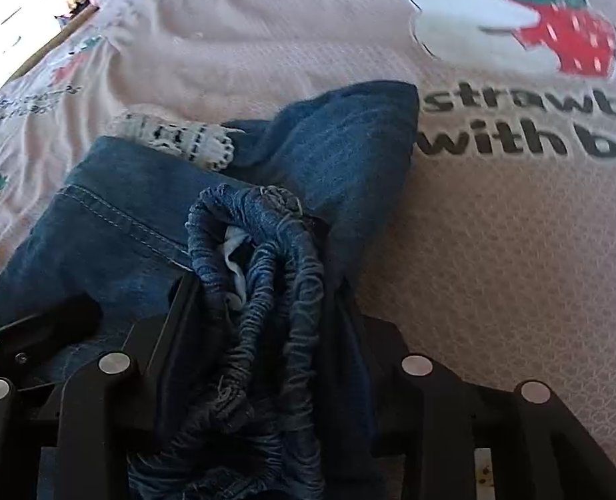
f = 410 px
| the spot at pixel x=83, y=30 depth (millimeters) | 598 |
| sensor-to-spot at pixel x=461, y=1 distance (millimeters) | 231 |
| depth to the elastic waistband at x=250, y=281 (millimeters) | 106 |
| the spot at pixel x=254, y=18 z-depth (millimeters) | 324 |
| the spot at pixel x=1, y=230 depth estimate (millimeters) | 273 |
| deeper object, the spot at pixel x=290, y=423 vs the spot at pixel x=57, y=58 | spot at pixel x=57, y=58 |
| the spot at pixel x=485, y=332 z distance from camera (millimeters) | 126 |
